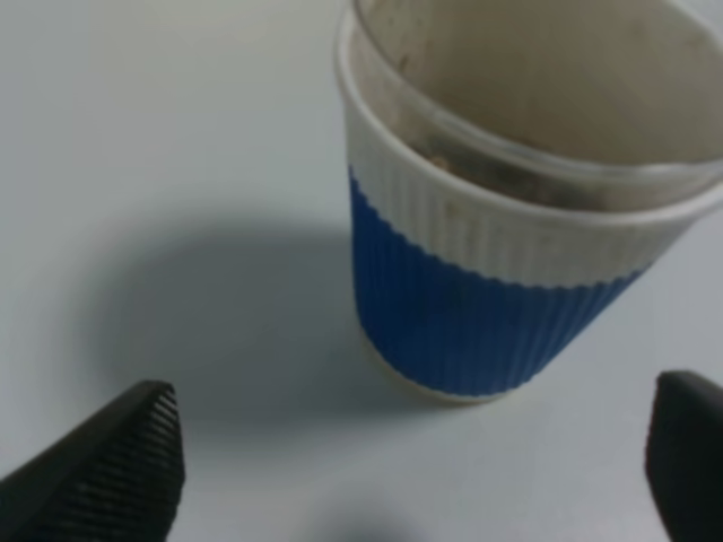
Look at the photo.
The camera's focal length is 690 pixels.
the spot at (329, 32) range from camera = 24.4 centimetres
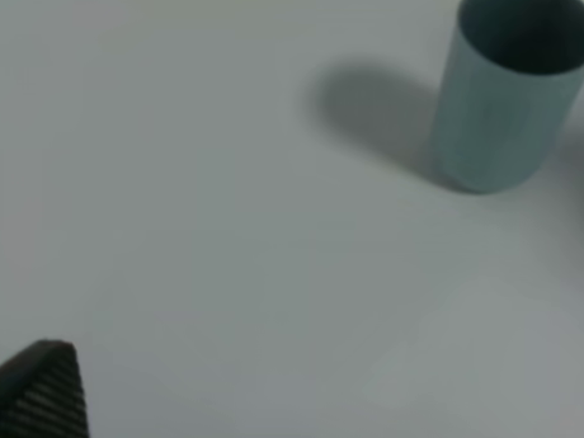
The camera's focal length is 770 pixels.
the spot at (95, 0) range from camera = 51.1 centimetres
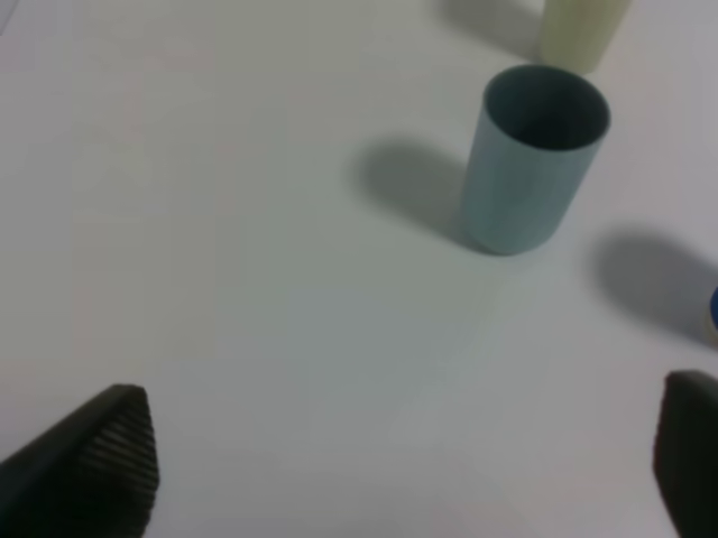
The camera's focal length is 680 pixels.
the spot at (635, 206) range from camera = 45.2 centimetres
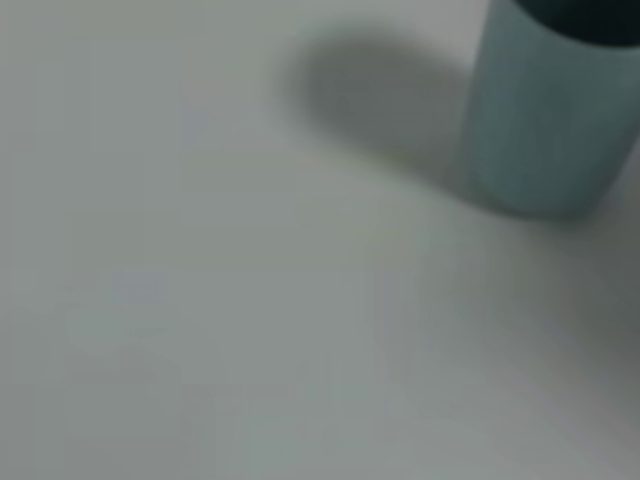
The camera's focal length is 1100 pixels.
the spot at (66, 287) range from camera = 38.4 centimetres
